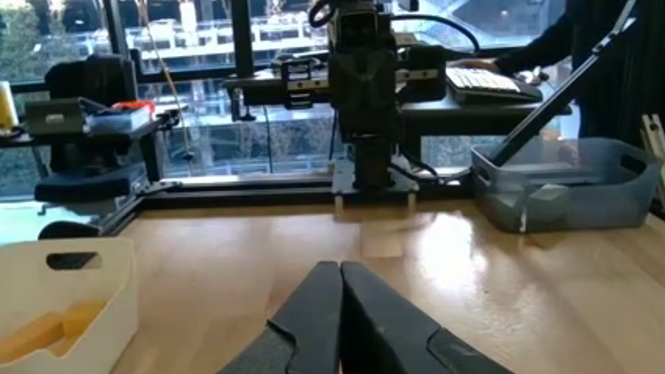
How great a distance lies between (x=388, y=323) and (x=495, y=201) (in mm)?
621

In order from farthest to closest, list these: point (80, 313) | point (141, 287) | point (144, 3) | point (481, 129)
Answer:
1. point (144, 3)
2. point (481, 129)
3. point (141, 287)
4. point (80, 313)

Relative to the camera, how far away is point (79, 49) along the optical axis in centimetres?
330.6

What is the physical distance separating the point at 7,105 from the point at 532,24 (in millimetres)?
2979

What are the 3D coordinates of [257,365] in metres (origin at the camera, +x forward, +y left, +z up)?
(0.062, 0.009, -0.022)

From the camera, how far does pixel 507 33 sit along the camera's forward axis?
129.19 inches

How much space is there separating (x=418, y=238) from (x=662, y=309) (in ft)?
0.845

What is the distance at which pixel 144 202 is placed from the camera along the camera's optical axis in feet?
2.592

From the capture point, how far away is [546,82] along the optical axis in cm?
135.5

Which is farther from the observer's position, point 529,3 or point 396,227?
point 529,3

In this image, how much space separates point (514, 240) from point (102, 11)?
3.377m

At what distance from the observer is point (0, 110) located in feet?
6.875

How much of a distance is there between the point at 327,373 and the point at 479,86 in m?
1.131

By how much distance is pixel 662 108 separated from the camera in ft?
2.408

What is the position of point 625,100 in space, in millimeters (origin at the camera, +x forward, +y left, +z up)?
(717, -395, 116)

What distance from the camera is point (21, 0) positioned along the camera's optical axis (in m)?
3.236

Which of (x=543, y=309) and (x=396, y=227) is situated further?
(x=396, y=227)

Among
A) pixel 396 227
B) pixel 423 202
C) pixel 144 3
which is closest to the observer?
pixel 396 227

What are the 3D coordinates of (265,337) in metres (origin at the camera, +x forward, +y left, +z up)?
(0.070, 0.009, -0.021)

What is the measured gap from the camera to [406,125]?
1118 millimetres

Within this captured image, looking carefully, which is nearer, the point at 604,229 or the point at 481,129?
the point at 604,229

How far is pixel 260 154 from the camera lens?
3.353 metres

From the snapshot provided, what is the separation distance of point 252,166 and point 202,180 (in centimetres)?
251.3
